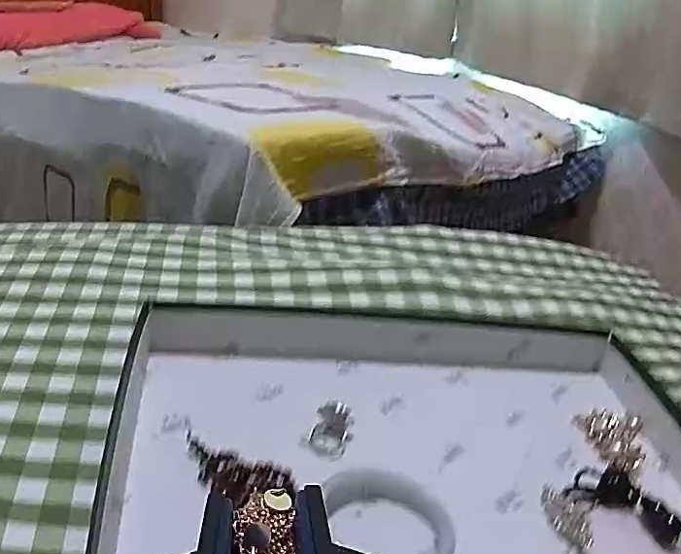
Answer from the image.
Quick one: the surface at column 10, row 38 or the surface at column 233, row 187, which is farther out from the camera?
the surface at column 10, row 38
Depth estimate for the surface at column 180, row 143, please. I need it in centimetres.
approximately 69 centimetres
Estimate depth: the surface at column 153, row 87. I need it in centimetres.
approximately 86 centimetres
